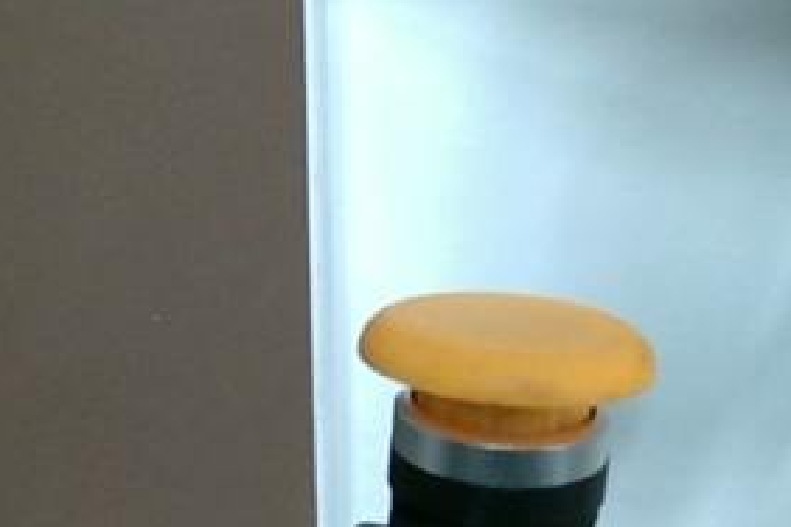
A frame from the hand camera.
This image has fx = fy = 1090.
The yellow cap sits 13 cm from the camera.
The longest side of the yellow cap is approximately 4 cm.
